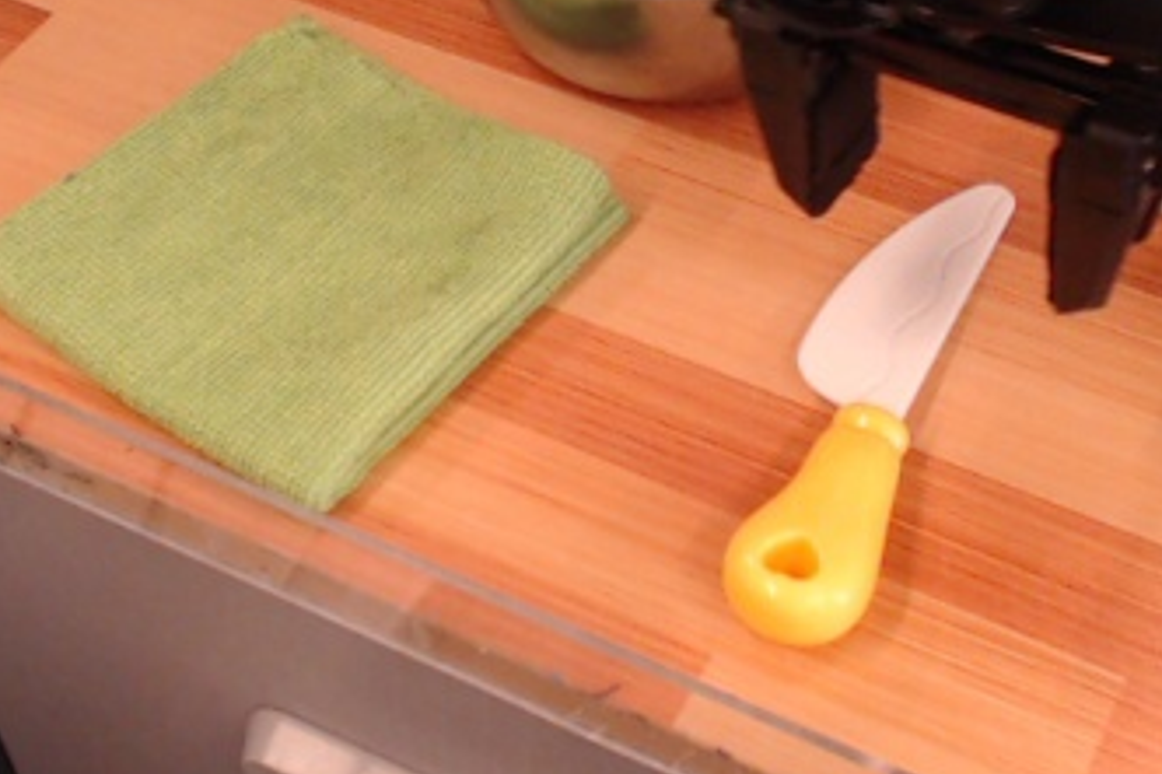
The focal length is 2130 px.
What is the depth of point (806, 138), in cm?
40.1
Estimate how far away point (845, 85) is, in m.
0.408
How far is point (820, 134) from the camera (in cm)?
40.6
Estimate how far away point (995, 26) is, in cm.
35.6
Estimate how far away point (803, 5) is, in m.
0.389
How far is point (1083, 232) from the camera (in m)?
0.374
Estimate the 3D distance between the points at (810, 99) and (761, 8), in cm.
2.1
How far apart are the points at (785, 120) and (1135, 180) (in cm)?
7.0
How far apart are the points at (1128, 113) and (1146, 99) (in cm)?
0.4
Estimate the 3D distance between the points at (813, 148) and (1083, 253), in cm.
5.7
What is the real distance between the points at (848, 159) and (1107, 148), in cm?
7.6
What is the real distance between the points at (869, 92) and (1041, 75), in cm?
5.5
